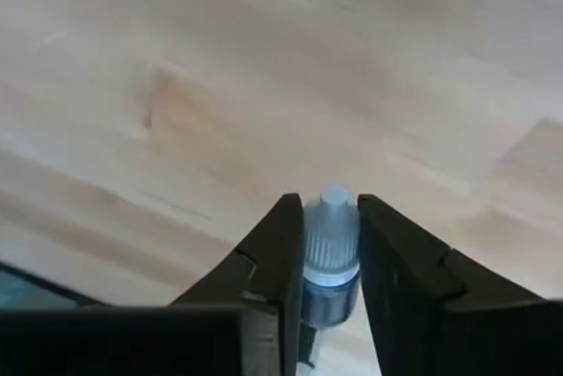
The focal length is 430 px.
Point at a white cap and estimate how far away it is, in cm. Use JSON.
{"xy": [332, 221], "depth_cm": 9.6}
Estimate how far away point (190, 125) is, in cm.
17.0
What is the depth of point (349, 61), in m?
0.134
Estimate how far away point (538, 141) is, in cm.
13.6
